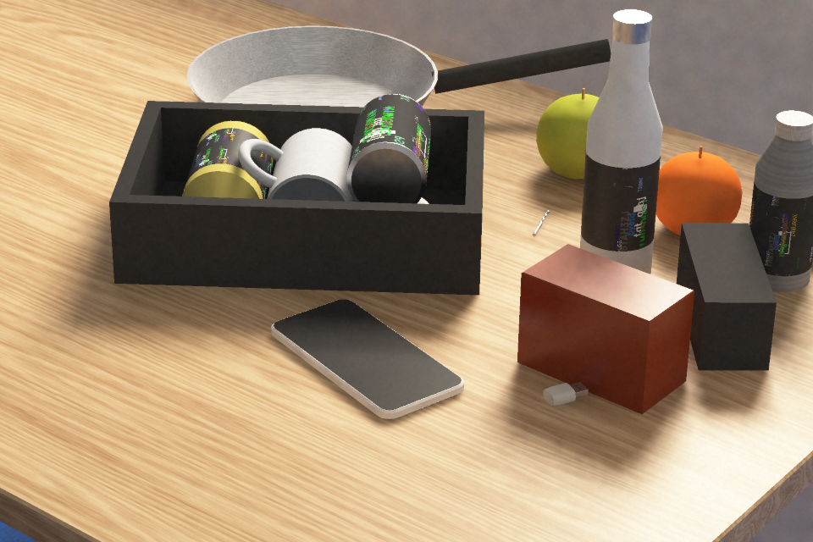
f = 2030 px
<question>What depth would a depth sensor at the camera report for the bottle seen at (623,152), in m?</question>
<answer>1.60</answer>
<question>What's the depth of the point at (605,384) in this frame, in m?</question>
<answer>1.51</answer>
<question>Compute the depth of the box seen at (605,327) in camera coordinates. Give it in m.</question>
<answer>1.49</answer>
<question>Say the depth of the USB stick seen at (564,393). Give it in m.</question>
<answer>1.51</answer>
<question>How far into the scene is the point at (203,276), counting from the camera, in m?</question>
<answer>1.66</answer>
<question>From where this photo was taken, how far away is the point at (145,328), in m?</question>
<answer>1.60</answer>
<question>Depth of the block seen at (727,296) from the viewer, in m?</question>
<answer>1.54</answer>
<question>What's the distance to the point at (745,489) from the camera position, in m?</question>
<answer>1.42</answer>
